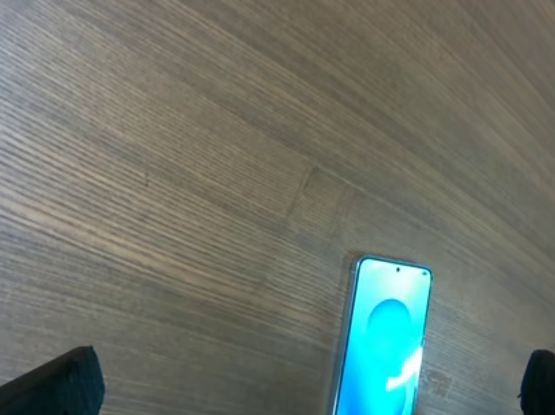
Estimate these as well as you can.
With respect to the fingers, the phone located at (374, 403) is located on the right.
Projected onto the approach axis, the distance from the fingertips to the phone located at (374, 403) comes to fourteen centimetres.
Viewed through the wrist-mounted camera, the phone located at (374, 403) is displaced vertically from the gripper's boresight by seventeen centimetres down.
